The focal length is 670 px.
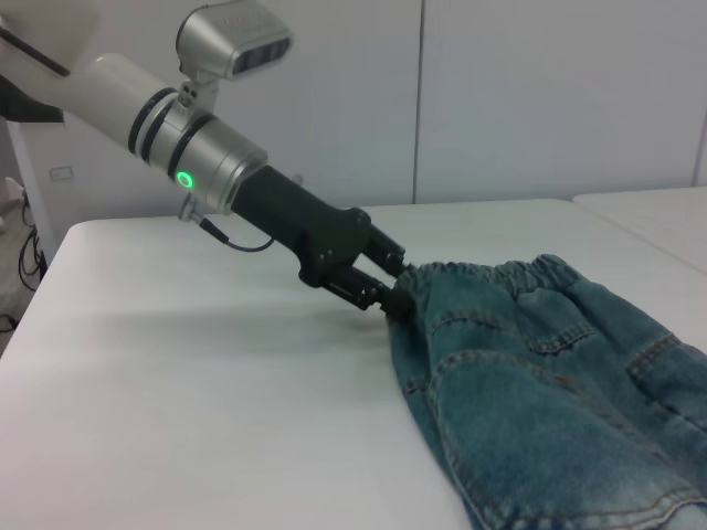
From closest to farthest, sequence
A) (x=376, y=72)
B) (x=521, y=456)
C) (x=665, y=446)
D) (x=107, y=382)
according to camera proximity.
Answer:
(x=521, y=456), (x=665, y=446), (x=107, y=382), (x=376, y=72)

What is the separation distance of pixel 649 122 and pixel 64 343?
722 millimetres

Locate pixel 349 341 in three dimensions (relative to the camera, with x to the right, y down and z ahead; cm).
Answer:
(-0.8, 5.6, 49.5)

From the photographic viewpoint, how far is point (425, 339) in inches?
16.68

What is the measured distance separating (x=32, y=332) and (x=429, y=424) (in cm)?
31.4

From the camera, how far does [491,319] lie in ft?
1.362

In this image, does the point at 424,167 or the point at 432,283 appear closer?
the point at 432,283

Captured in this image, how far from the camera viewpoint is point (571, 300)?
456 mm

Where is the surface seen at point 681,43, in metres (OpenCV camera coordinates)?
(0.387, -0.270, 0.816)

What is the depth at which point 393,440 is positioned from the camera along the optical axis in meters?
0.384

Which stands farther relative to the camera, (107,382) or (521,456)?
(107,382)

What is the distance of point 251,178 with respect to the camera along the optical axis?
1.462 ft

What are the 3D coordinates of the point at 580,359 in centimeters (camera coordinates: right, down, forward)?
(13.7, 5.8, 42.1)

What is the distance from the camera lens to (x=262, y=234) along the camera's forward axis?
0.721 m

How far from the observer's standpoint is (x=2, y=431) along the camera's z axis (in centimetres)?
39.6

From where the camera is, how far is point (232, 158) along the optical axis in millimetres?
439

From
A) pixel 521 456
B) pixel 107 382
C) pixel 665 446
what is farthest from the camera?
pixel 107 382

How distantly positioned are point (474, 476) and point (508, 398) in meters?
0.047

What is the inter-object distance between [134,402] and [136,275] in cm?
21.8

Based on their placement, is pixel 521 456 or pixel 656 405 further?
pixel 656 405

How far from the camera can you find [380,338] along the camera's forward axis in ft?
1.638

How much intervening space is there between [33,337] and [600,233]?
0.562 meters

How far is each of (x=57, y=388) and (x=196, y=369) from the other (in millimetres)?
86
